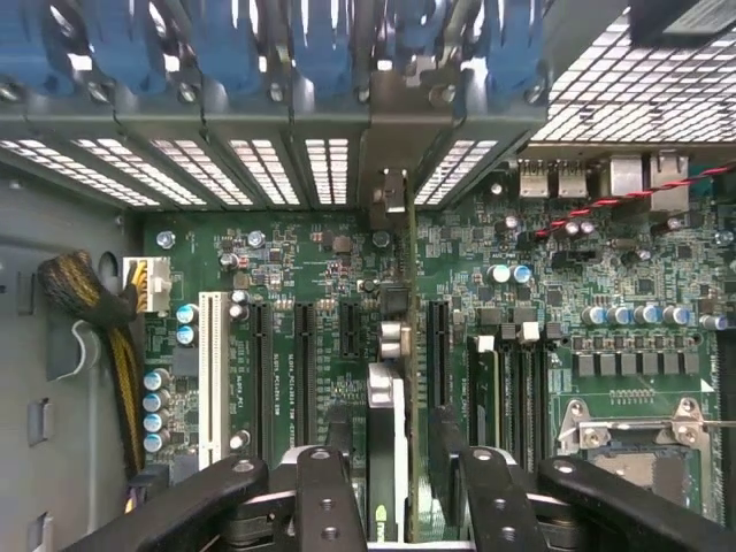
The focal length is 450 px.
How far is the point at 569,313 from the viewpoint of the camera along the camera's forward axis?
219 millimetres

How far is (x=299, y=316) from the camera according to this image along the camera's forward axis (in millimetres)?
212

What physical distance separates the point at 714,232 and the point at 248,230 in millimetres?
231

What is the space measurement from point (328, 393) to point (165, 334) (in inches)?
3.20

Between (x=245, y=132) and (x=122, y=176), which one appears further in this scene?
(x=122, y=176)

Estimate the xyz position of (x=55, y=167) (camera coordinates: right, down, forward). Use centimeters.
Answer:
(-9.7, -3.5, 13.9)

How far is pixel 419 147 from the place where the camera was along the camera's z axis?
5.02 inches

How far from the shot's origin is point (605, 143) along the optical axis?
187 millimetres

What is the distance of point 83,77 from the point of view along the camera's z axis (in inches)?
4.04

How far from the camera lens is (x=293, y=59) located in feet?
0.338

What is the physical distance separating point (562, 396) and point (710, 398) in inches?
2.95

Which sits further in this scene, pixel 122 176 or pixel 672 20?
pixel 122 176

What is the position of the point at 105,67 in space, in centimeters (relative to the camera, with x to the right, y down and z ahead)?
(-5.5, -4.5, 9.5)

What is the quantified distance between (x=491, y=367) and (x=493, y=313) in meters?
0.029

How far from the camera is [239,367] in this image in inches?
8.32

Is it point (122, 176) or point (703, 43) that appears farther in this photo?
point (122, 176)

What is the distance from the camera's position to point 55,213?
15.8 cm
